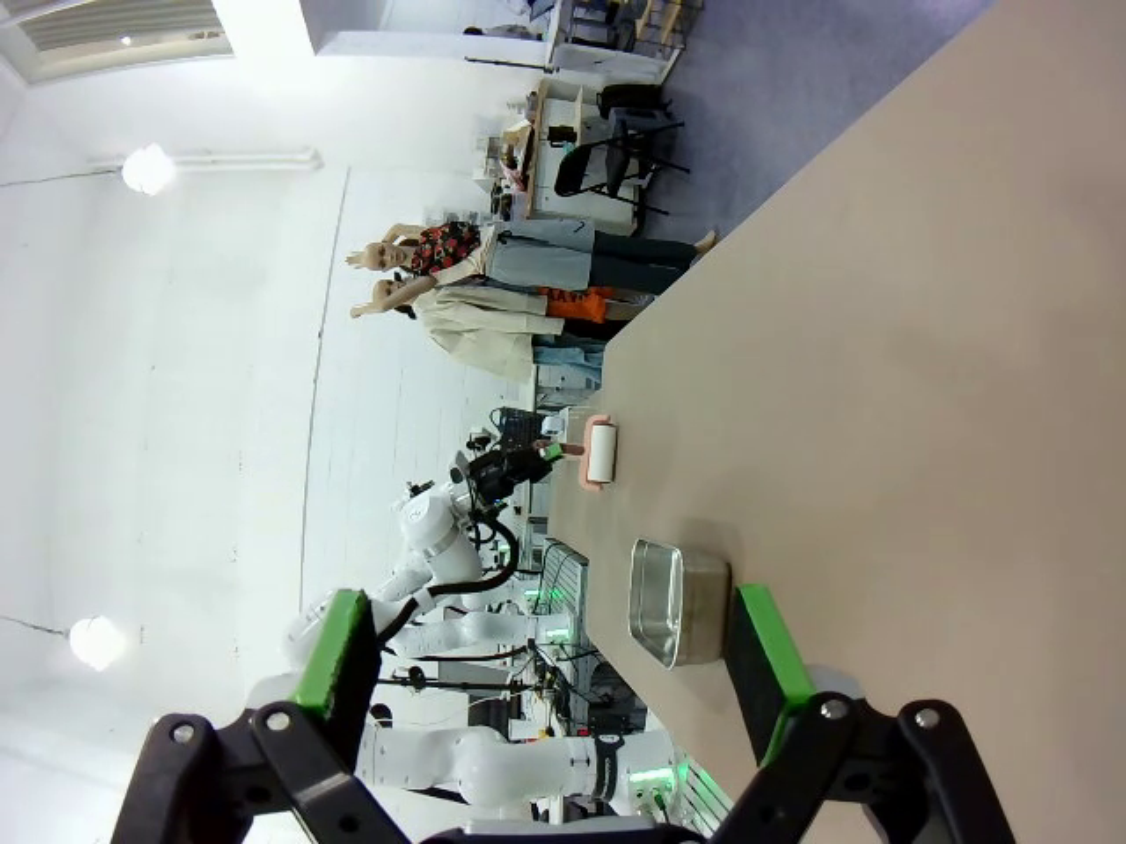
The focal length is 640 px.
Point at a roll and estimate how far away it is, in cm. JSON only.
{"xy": [604, 438], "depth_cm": 113.7}
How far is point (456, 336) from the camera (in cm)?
339.6
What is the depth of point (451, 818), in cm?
343.5
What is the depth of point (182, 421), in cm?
370.2
